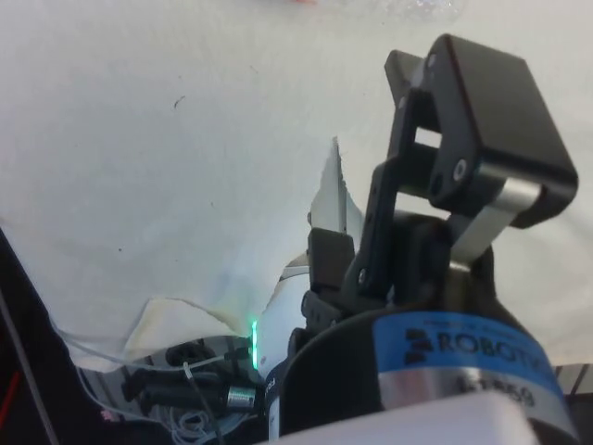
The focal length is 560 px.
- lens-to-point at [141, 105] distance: 53.4 cm
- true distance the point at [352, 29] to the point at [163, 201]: 27.0 cm
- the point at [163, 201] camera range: 61.3 cm
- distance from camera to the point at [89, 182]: 59.4 cm
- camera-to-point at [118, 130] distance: 55.2 cm
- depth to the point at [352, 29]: 49.0 cm
